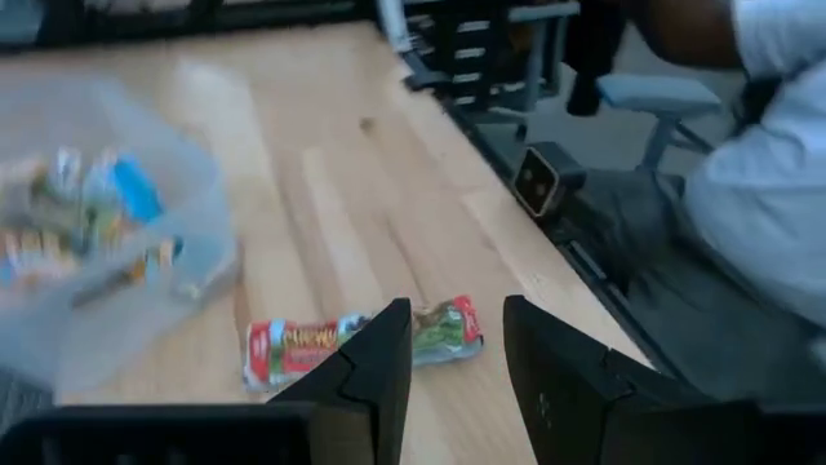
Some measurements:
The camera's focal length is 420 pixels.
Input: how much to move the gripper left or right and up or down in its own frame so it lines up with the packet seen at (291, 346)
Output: Left by 0.082 m, down by 0.084 m.
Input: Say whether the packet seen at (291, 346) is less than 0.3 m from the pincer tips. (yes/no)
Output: Yes.
